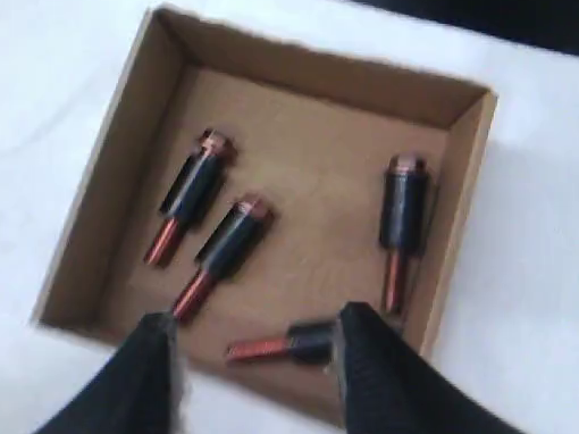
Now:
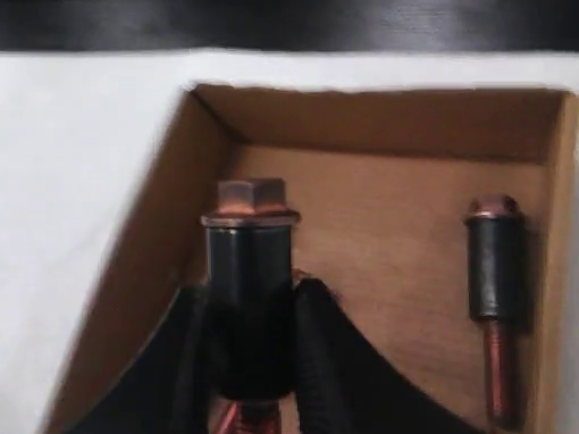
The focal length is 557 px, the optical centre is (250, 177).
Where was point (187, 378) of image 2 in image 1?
on the gripper
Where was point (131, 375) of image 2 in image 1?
on the gripper
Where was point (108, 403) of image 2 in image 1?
on the gripper
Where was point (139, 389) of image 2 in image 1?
on the gripper
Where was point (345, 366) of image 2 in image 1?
on the gripper
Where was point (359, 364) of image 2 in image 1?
on the gripper
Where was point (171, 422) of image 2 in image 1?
on the gripper
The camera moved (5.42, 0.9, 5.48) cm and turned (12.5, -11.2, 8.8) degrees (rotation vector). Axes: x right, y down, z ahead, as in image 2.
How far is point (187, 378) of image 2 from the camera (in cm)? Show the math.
Match in image 1: it moves with the camera, so can't triangulate
Estimated depth ≈ 9.4 cm
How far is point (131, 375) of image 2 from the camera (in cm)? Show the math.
Match in image 1: it moves with the camera, so can't triangulate
Estimated depth ≈ 8.9 cm
